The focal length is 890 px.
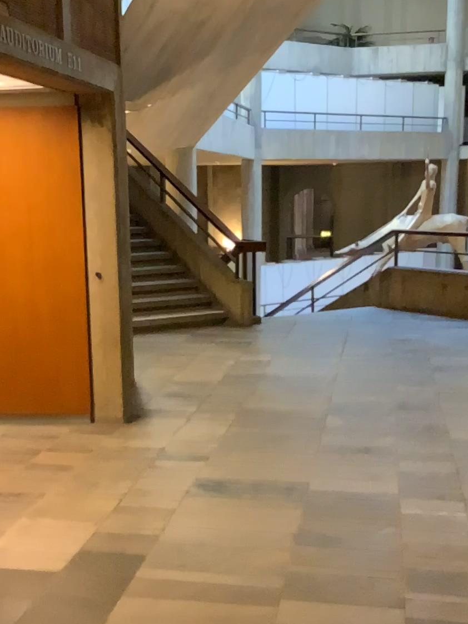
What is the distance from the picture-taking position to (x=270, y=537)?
3796mm

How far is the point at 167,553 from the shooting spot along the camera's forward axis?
3.63m

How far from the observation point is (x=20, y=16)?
4.90 meters

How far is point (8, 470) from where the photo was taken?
15.5 ft

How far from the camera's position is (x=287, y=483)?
4456mm

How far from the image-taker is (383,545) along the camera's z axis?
12.1 ft

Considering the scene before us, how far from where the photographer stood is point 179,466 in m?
4.71
